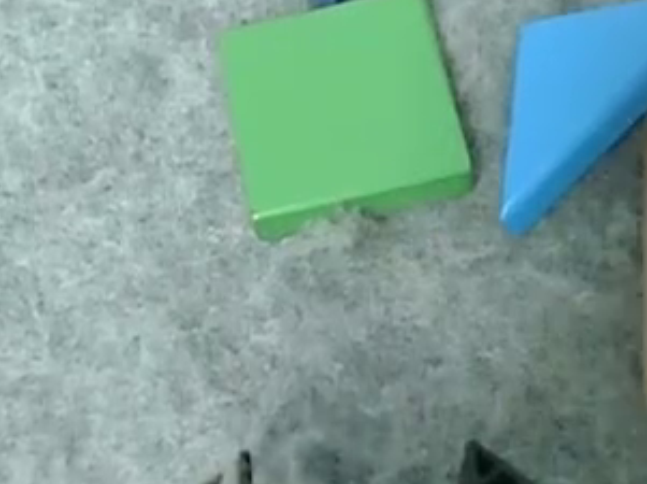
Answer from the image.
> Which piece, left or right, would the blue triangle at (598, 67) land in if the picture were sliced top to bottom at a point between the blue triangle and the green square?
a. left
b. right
b. right
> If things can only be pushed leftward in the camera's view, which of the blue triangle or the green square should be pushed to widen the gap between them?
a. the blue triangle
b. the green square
b. the green square
